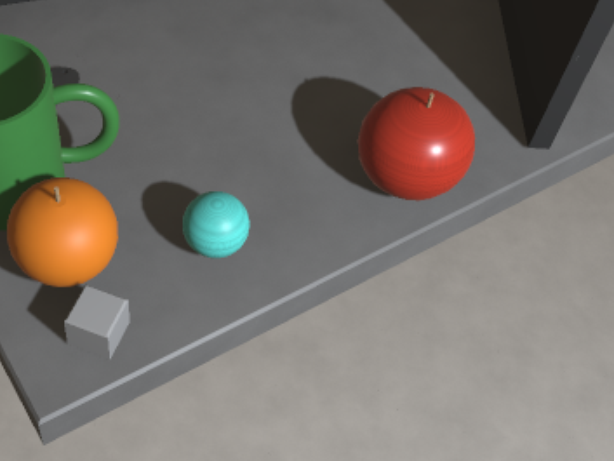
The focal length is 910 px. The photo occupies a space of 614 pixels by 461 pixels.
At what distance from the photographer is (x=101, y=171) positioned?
1.881 ft

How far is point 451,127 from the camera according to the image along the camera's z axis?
0.547m

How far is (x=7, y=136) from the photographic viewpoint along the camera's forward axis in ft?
1.562

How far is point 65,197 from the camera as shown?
0.485 meters

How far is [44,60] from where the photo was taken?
50.0cm

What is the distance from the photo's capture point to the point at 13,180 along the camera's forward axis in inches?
19.83
